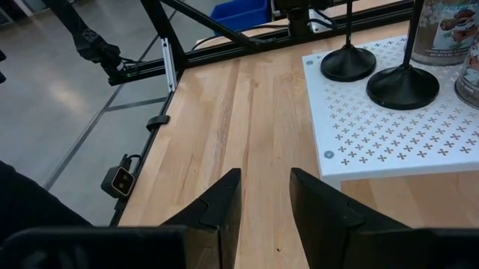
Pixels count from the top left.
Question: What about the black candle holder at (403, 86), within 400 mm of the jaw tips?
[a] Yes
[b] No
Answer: a

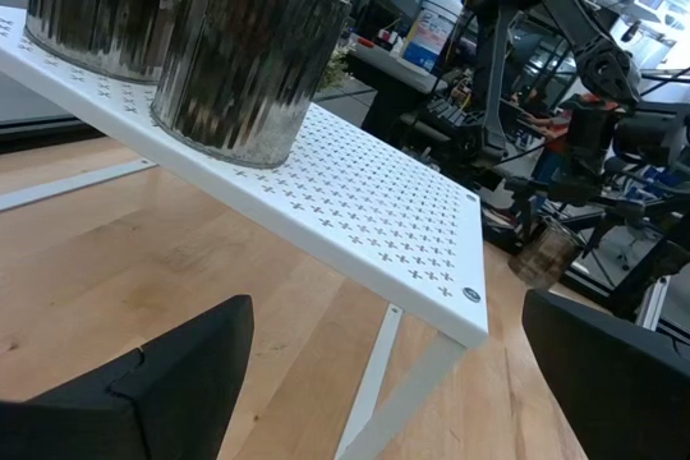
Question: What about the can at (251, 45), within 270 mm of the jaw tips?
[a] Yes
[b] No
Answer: a

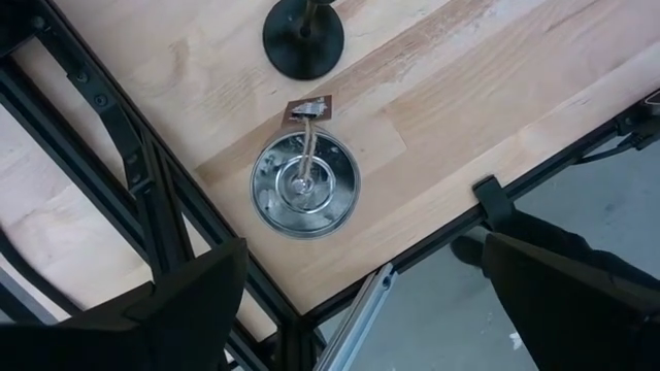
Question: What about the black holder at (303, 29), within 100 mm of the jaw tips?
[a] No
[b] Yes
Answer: a

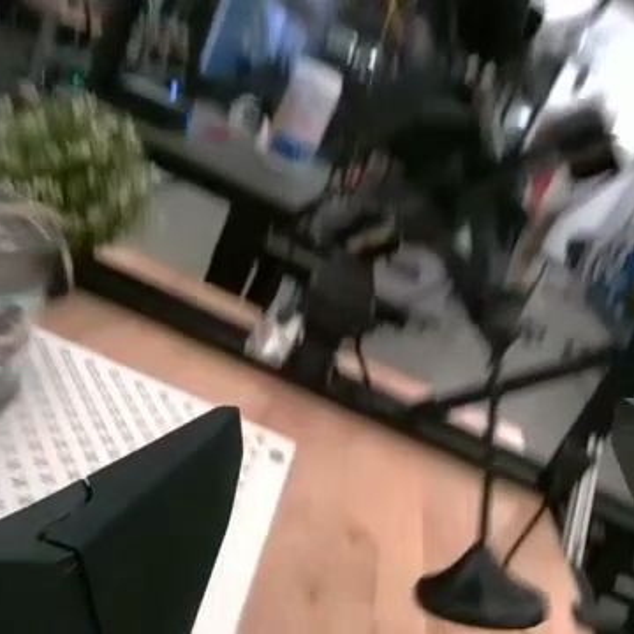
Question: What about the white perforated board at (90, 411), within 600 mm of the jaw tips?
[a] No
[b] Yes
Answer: b

